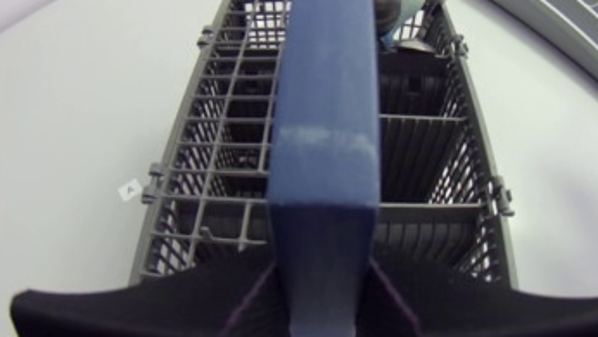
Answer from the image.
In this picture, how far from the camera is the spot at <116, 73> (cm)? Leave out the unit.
36.9
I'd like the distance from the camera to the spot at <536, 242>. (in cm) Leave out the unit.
27.2
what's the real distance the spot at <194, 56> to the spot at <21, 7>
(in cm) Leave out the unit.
32.8
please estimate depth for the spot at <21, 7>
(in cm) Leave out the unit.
43.4
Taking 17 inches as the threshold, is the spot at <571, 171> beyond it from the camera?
no
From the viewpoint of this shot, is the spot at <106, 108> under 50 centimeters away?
yes
